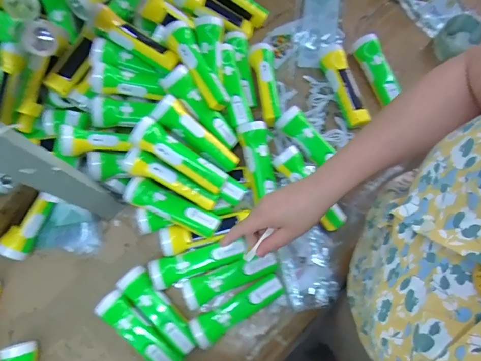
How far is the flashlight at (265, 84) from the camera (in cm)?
72.0
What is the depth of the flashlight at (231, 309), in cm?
61.9
